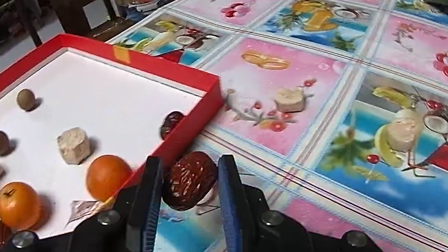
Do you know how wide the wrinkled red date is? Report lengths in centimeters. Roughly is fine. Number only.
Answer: 3
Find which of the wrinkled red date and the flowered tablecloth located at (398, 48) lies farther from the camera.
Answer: flowered tablecloth
